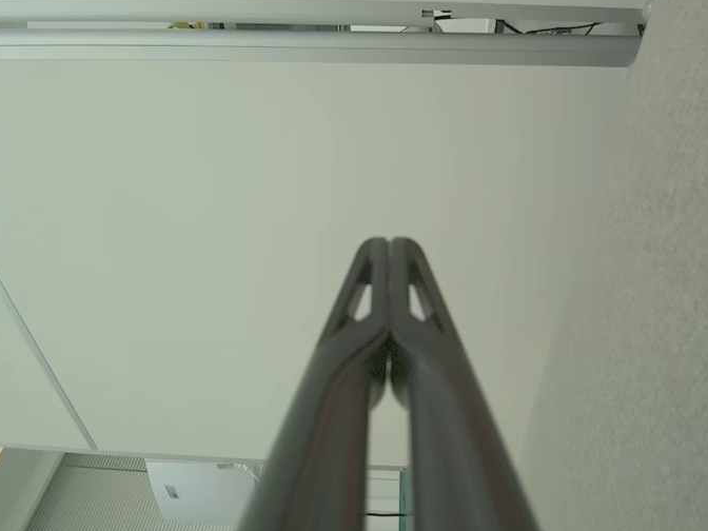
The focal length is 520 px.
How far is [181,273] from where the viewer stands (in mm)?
919

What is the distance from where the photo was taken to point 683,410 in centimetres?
24.2

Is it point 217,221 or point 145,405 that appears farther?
point 145,405

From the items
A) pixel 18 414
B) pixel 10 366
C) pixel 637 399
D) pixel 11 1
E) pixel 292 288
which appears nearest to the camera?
pixel 637 399

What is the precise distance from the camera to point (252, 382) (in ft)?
3.61

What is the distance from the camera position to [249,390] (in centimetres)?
111.5

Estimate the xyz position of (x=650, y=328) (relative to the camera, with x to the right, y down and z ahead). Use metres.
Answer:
(0.168, 0.036, 0.280)

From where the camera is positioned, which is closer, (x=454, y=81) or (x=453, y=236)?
(x=454, y=81)

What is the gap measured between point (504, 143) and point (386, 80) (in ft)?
0.60

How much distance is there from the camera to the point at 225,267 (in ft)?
2.95

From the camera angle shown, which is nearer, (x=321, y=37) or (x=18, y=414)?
(x=321, y=37)

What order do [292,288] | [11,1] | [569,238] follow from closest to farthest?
[11,1]
[569,238]
[292,288]

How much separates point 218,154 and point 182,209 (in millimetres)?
124

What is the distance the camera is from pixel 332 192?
776 millimetres

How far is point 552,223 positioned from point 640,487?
1.739 ft

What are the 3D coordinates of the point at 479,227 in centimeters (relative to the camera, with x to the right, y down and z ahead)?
(19.7, -6.0, 78.6)

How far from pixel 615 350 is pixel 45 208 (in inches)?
33.72

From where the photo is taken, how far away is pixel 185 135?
0.74 metres

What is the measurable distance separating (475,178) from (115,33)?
1.688 feet

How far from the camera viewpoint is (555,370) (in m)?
0.50

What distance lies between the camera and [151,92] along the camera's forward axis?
0.70m

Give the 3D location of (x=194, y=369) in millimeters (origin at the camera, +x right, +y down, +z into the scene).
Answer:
(-318, 207, 1086)

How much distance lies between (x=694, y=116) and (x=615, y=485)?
0.23 metres
